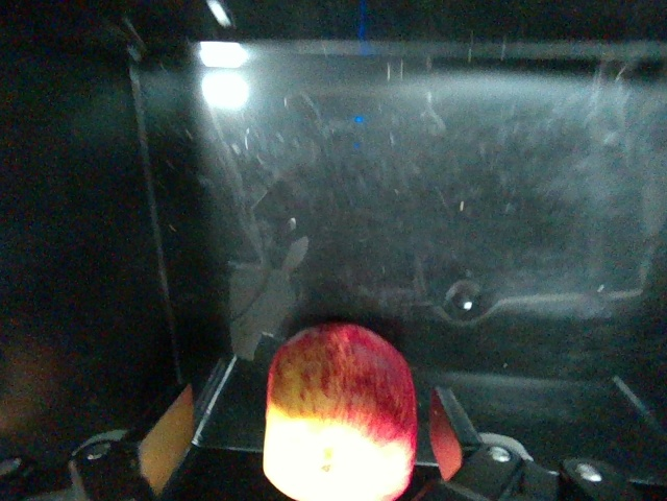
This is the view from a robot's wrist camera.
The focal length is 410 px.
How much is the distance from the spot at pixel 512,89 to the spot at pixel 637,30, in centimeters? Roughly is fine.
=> 4 centimeters
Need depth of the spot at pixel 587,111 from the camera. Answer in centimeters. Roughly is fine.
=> 16 centimeters
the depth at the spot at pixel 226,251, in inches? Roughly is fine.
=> 8 inches
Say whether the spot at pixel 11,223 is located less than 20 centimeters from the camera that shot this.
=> yes
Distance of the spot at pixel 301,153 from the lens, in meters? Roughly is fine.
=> 0.18 meters
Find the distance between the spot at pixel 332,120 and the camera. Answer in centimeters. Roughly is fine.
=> 17 centimeters
